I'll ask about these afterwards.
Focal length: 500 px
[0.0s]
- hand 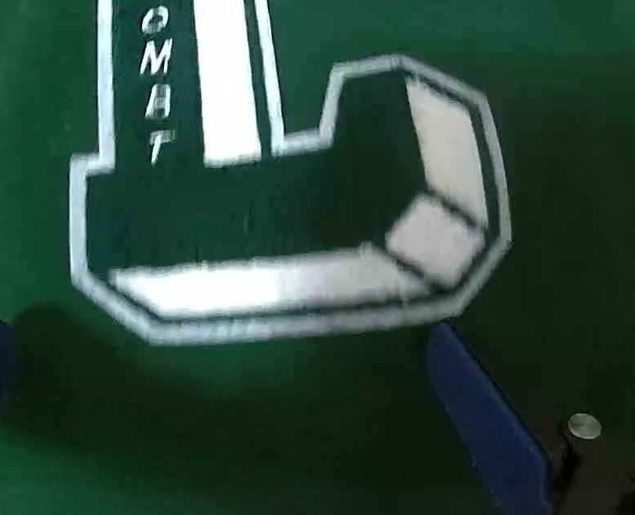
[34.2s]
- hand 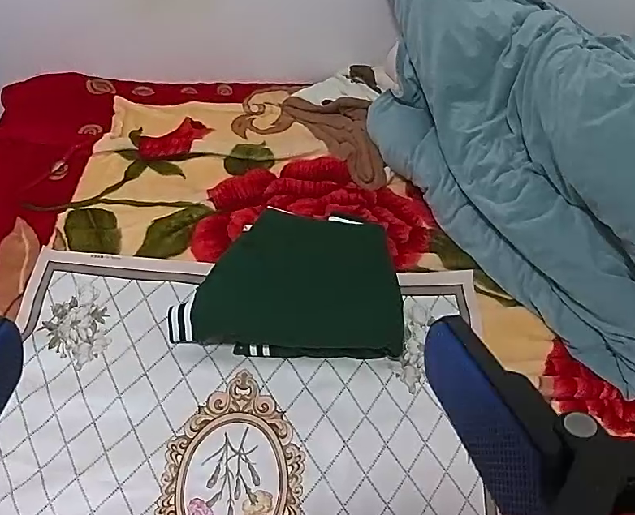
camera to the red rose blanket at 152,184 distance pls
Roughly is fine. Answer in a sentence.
Along the camera's viewing axis, the red rose blanket at 152,184 is 104 cm out.

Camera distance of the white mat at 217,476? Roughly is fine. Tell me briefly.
The white mat at 217,476 sits 67 cm from the camera.

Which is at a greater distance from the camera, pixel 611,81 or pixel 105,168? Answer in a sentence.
Of pixel 611,81 and pixel 105,168, the one farther from the camera is pixel 105,168.

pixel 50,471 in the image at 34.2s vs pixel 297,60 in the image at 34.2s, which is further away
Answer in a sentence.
Seen from the camera, of pixel 50,471 in the image at 34.2s and pixel 297,60 in the image at 34.2s the further one is pixel 297,60 in the image at 34.2s.

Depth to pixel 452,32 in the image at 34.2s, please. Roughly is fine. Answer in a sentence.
Pixel 452,32 in the image at 34.2s appears at a camera distance of 95 cm.

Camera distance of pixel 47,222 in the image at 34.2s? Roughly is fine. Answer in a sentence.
From where the picture was taken, pixel 47,222 in the image at 34.2s is about 92 cm away.

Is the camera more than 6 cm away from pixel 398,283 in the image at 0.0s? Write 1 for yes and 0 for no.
1

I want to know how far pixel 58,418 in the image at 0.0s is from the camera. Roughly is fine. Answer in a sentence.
The scene depth at pixel 58,418 in the image at 0.0s is 11 cm.

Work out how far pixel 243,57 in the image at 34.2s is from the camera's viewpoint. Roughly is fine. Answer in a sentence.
Pixel 243,57 in the image at 34.2s appears at a camera distance of 126 cm.

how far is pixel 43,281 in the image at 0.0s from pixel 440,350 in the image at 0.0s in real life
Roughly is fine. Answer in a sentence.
Going straight from pixel 440,350 in the image at 0.0s to pixel 43,281 in the image at 0.0s covers 9 cm.

